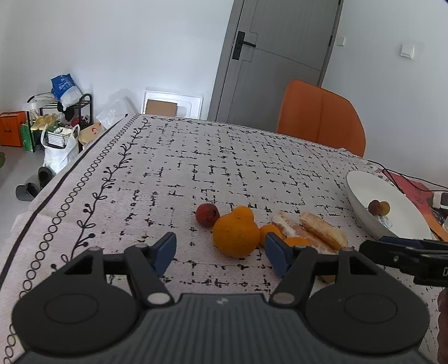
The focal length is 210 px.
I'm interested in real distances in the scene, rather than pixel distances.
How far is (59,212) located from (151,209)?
10.2 centimetres

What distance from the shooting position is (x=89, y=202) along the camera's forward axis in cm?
19.3

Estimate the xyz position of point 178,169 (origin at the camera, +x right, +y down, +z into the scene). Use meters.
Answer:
(-0.062, -0.017, 0.286)

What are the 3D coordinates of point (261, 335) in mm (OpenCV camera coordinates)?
(10, 39, 43)

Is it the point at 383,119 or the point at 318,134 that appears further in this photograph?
the point at 383,119

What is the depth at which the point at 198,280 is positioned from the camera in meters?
0.159

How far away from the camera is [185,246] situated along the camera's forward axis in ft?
0.610

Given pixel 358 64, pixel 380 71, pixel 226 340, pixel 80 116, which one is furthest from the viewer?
pixel 80 116

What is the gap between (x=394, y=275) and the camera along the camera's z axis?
0.194 m

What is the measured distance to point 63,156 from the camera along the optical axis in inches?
46.51

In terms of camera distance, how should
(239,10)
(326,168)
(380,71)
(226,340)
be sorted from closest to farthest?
1. (226,340)
2. (326,168)
3. (380,71)
4. (239,10)

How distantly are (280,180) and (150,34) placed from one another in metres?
1.574

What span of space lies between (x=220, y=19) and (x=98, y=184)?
1.577 meters

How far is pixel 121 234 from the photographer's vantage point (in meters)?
0.175

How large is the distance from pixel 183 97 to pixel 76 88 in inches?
35.89

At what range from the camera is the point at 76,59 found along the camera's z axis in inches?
47.91

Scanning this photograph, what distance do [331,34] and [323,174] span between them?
5.603 ft

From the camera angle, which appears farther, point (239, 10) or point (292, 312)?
point (239, 10)

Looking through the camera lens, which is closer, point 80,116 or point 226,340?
point 226,340

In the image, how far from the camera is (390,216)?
30.6 cm

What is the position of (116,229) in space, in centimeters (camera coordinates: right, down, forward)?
(-10.1, 4.5, 17.8)

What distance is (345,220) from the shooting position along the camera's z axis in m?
0.271

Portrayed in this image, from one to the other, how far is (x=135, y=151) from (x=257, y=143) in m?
0.242
